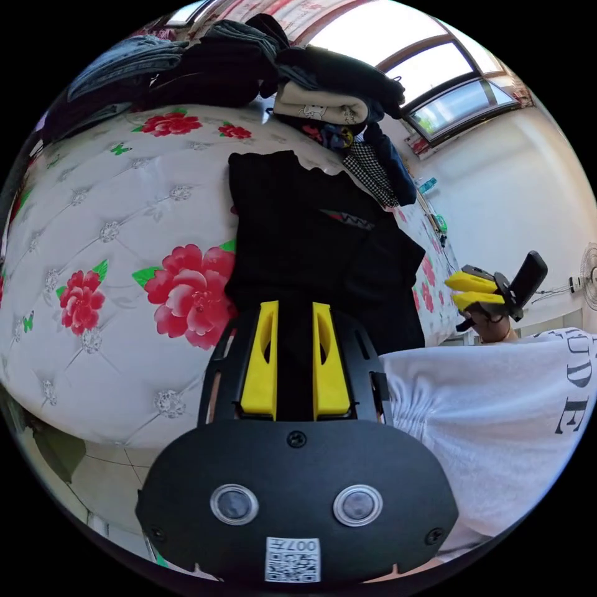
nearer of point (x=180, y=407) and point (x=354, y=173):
Point (x=180, y=407).
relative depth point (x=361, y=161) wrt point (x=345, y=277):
17.2 centimeters.
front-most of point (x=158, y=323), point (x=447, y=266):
Point (x=158, y=323).
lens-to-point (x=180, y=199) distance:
19.9 centimeters.
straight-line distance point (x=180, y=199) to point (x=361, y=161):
58.6 centimeters.
